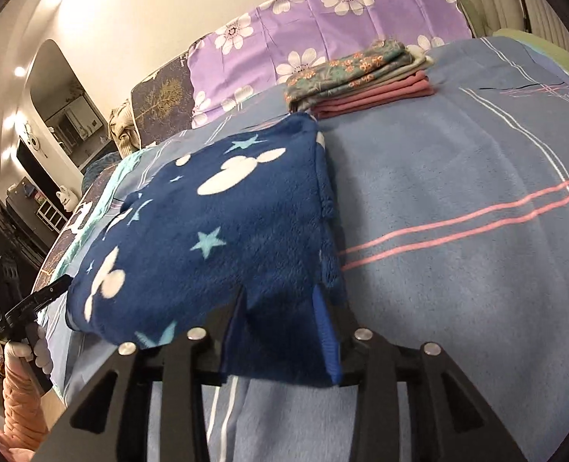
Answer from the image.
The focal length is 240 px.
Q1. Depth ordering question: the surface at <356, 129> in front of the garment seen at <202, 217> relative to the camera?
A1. no

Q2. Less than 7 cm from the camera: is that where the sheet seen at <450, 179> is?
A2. no

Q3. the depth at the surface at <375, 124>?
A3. 26.3 cm

